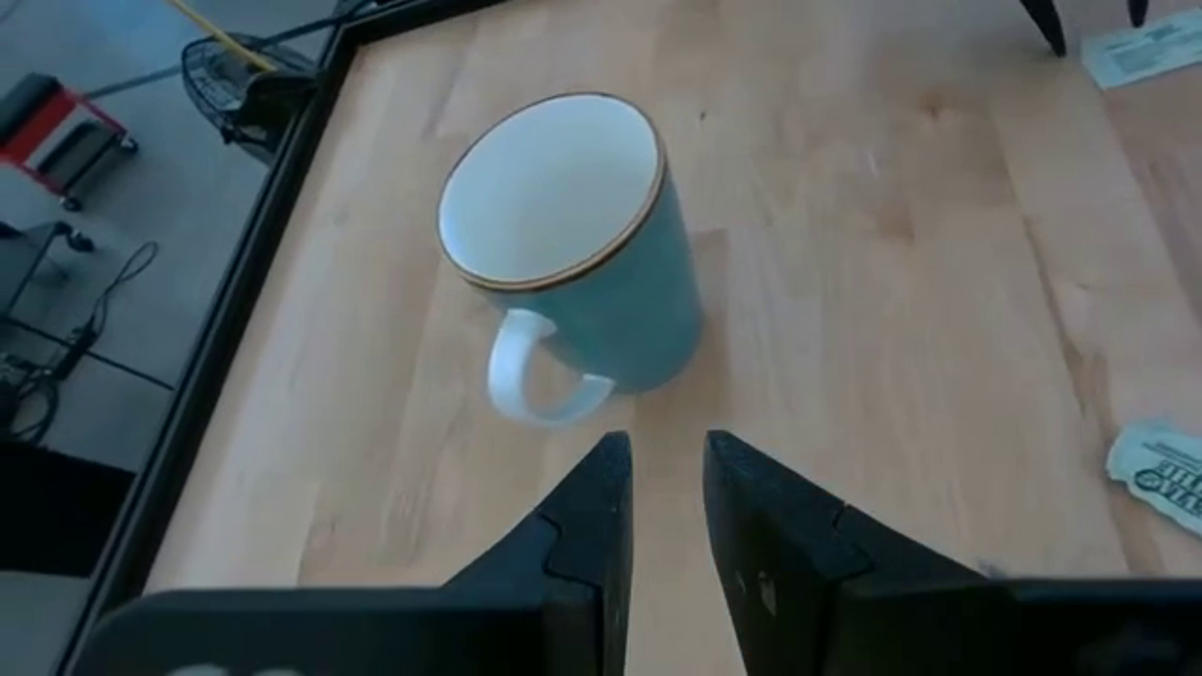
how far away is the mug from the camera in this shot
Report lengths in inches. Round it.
Close to 9 inches.
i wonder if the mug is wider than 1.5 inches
yes
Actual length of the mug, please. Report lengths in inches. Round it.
It comes to about 5 inches.
